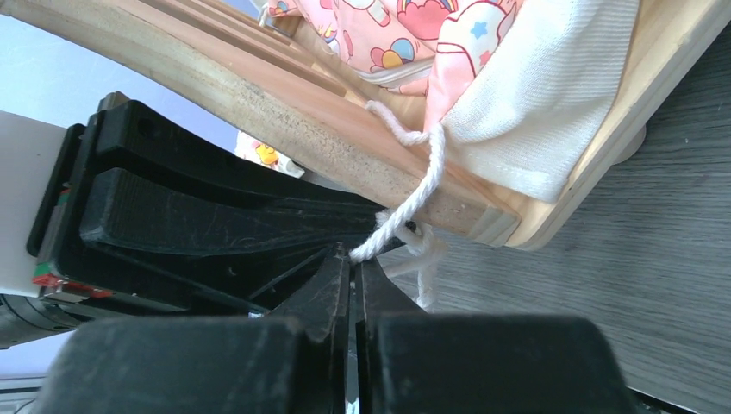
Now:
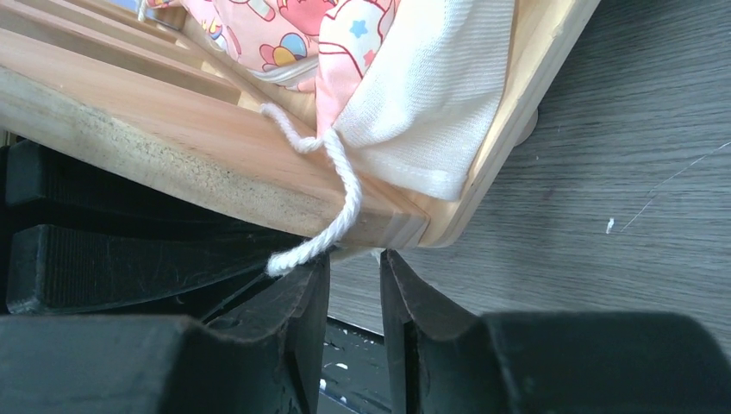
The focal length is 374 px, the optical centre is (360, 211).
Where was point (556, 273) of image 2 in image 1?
[709, 270]
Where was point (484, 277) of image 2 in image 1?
[608, 272]
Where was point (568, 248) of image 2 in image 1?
[728, 241]
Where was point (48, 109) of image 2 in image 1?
moved
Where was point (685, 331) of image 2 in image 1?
on the gripper
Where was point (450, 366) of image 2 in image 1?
on the gripper
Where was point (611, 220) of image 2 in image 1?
out of view
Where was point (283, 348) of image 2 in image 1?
on the gripper
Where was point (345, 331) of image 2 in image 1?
hidden
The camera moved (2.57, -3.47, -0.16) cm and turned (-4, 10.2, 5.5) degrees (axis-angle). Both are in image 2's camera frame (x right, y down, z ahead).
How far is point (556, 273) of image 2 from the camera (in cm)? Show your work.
Match in image 1: (709, 270)
Lens distortion: small
With the camera's turn undone = (709, 270) rotated by (4, -10.2, -5.5) degrees = (602, 211)
Shift in y = 211 - 273 = -62 px
Pixels from centre = 211 - 211 = 0 px
Depth = (focal length · move down - pixels from centre · move ahead) / shift = (374 · (-3.47) - 0 · (-0.16)) / (-62) = (-1297.78 - 0) / (-62) = -1297.78 / (-62) = 20.9 cm
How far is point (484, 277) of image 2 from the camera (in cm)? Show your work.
Match in image 1: (608, 272)
Lens distortion: small
With the camera's turn undone = (608, 272) rotated by (4, -10.2, -5.5) degrees = (523, 222)
Shift in y = 222 - 277 = -55 px
Pixels from centre = 222 - 211 = 11 px
Depth = (focal length · move down - pixels from centre · move ahead) / shift = (374 · (-3.47) - 11 · (-0.16)) / (-55) = (-1297.78 - (-1.76)) / (-55) = -1296.02 / (-55) = 23.6 cm
